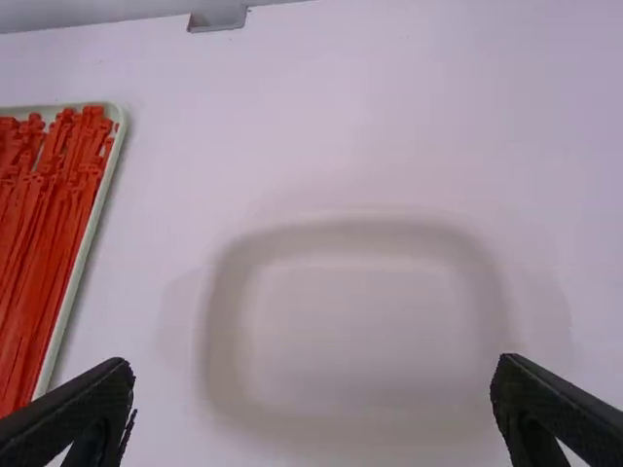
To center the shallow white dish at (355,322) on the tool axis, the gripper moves 1 in to the right and 4 in down.
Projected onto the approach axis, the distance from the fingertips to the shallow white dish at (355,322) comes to 5 in.
